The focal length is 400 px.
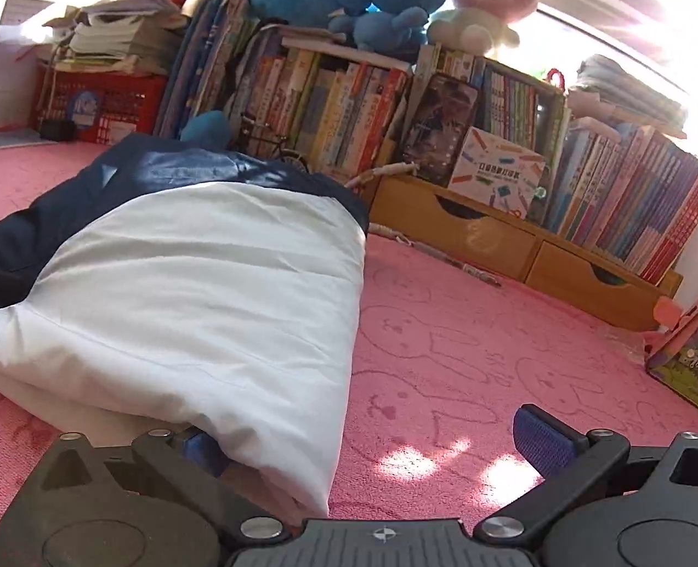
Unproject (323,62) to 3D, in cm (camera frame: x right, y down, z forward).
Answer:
(-4.5, -33.5, 56.1)

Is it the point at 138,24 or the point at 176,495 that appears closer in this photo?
the point at 176,495

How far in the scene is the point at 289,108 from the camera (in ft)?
1.902

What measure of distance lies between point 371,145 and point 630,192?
0.393 metres

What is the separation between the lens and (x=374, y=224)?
1.780 ft

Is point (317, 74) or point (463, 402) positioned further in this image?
point (317, 74)

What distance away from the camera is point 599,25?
548 mm

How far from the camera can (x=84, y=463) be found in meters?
0.066

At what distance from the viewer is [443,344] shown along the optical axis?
0.306 meters

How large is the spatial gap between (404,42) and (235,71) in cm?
26.0

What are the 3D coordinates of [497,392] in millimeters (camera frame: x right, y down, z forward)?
(101, 74, 262)

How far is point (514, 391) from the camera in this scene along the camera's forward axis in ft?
0.890

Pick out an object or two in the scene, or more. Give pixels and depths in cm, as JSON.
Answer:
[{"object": "books", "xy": [332, 108], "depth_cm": 58.1}]

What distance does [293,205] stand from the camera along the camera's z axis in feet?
0.951

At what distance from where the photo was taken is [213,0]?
19.90 inches

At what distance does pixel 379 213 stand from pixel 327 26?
1.024 ft

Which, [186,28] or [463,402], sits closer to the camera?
[463,402]

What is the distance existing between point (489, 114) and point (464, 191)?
0.145 metres
